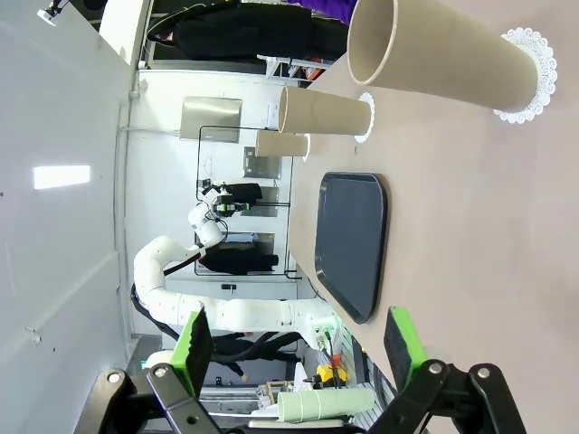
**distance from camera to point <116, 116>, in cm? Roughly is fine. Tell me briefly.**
The z-distance from the camera to point <116, 116> is 350cm.

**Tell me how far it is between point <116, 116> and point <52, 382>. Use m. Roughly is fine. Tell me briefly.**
The segment joining point <116, 116> and point <52, 382> has a length of 3.07m.

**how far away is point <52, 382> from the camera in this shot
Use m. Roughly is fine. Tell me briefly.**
Point <52, 382> sits 2.00m from the camera.

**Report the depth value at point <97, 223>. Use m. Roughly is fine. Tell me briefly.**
From where the picture was taken, point <97, 223> is about 3.24m away.

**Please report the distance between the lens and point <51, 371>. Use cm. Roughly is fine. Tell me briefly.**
The depth of point <51, 371> is 201cm.

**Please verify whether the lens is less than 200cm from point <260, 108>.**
No.

